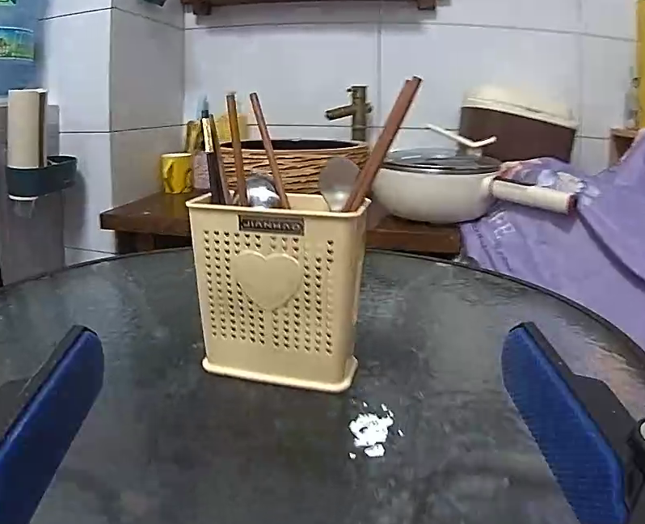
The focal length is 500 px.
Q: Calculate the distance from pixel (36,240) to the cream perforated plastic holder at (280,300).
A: 92.3 cm
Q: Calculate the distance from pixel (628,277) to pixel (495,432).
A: 54.0 cm
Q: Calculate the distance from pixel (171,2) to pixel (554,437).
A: 148.5 cm
